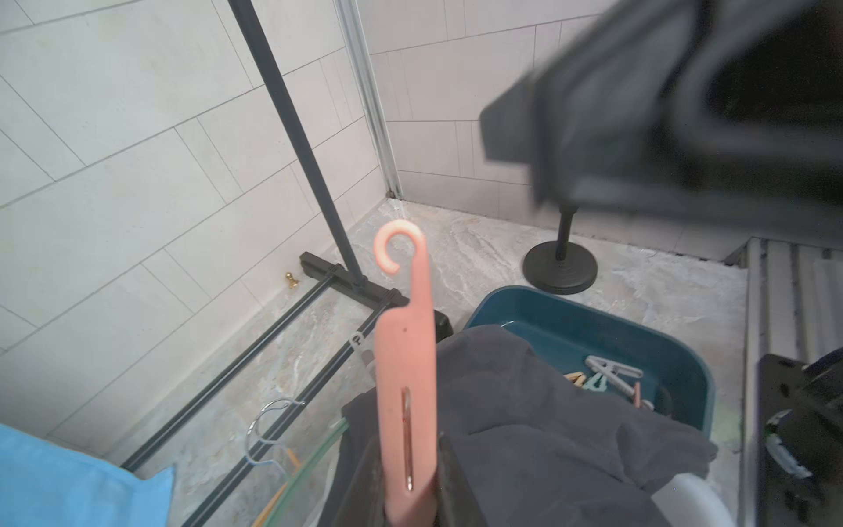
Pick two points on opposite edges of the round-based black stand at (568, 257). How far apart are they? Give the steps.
Real span ≈ 10.1 cm
Endpoints: (546, 241), (596, 278)
Span in the image = √((596 - 546)² + (278 - 241)²) = 62 px
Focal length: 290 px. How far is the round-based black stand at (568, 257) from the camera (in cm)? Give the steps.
Distance from the camera = focal length × real span / span in the image = 290 × 10.1 / 62 = 47.2 cm
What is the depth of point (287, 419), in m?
0.388
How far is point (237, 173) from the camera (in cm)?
52.8
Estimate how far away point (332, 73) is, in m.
0.612
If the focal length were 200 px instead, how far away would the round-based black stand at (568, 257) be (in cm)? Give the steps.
Distance from the camera = focal length × real span / span in the image = 200 × 10.1 / 62 = 32.6 cm
